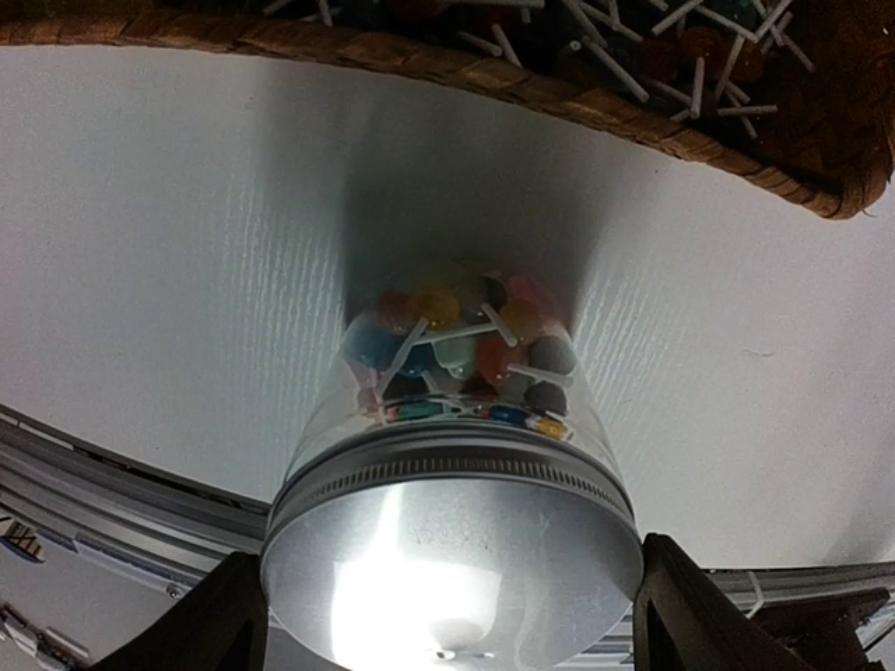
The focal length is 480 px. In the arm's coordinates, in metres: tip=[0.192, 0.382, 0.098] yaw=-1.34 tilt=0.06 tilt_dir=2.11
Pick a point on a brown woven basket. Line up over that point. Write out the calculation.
Brown woven basket: at (821, 153)
Spot straight below the gripper: (434, 581)
Gap right in the image ≈ 0.095 m
Gap up in the image ≈ 0.089 m
Image right, in the arm's axes = (cos(yaw), sin(yaw)) = (cos(-1.34), sin(-1.34)) = (0.229, -0.973)
Image up, in the arm's axes = (-sin(yaw), cos(yaw)) = (0.973, 0.229)
Move = gap right * image right + gap up * image up = 0.095 * (0.229, -0.973) + 0.089 * (0.973, 0.229) = (0.108, -0.072) m
New position = tip + move = (0.192, 0.382) + (0.108, -0.072) = (0.300, 0.310) m
Length of the move = sqrt(0.108^2 + (-0.072)^2) = 0.130 m
Lined up before the move (within 0.02 m)? 0.130 >= 0.02, so no
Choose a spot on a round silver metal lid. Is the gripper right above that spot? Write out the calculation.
Round silver metal lid: at (452, 544)
Spot straight below the gripper: (434, 581)
Gap right in the image ≈ 0.004 m
Gap up in the image ≈ 0.018 m
Image right, in the arm's axes = (cos(yaw), sin(yaw)) = (cos(-1.34), sin(-1.34)) = (0.229, -0.973)
Image up, in the arm's axes = (-sin(yaw), cos(yaw)) = (0.973, 0.229)
Move = gap right * image right + gap up * image up = 0.004 * (0.229, -0.973) + 0.018 * (0.973, 0.229) = (0.018, 0.000) m
New position = tip + move = (0.192, 0.382) + (0.018, 0.000) = (0.210, 0.382) m
Length of the move = sqrt(0.018^2 + 0.000^2) = 0.018 m
Lined up (within 0.02 m)? 0.018 < 0.02, so yes
